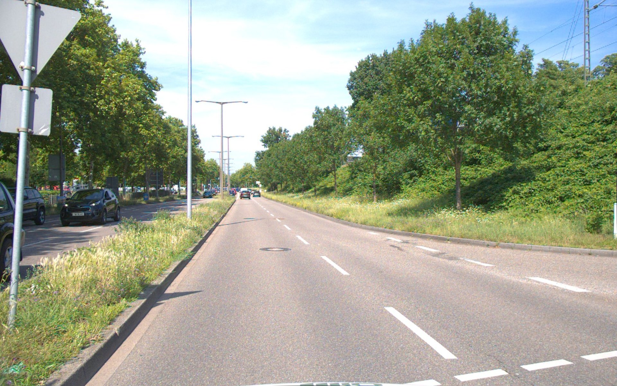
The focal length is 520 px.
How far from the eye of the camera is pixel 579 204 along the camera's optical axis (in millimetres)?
17814

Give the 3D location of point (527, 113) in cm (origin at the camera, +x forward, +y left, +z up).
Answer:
(2060, -848, 290)

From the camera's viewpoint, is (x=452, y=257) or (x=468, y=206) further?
(x=468, y=206)

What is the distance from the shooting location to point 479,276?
359 inches

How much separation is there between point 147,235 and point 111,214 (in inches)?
597

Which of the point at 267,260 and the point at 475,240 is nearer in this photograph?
the point at 267,260

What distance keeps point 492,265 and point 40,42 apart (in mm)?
8909

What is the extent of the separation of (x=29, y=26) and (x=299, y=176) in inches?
2910

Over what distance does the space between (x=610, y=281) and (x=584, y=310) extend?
2.84 m

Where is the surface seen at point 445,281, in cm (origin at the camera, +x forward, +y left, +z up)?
(857, -217, -144)

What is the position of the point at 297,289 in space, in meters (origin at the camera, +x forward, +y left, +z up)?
(7.77, 0.24, -1.42)

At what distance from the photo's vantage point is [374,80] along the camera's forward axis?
53332 mm

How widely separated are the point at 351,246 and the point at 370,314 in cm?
827

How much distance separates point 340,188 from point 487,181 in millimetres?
37843

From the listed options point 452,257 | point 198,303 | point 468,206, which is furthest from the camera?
point 468,206

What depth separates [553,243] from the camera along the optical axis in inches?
554

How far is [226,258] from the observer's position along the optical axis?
1128 cm

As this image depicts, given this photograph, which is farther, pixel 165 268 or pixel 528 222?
pixel 528 222

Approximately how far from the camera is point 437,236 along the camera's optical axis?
57.7 ft

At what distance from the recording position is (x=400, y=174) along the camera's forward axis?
4066 cm

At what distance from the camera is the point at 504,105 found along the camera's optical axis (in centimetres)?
2054

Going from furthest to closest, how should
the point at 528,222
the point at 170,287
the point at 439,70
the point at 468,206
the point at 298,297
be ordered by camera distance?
the point at 468,206 > the point at 439,70 > the point at 528,222 > the point at 170,287 > the point at 298,297

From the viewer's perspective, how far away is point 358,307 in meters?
6.55
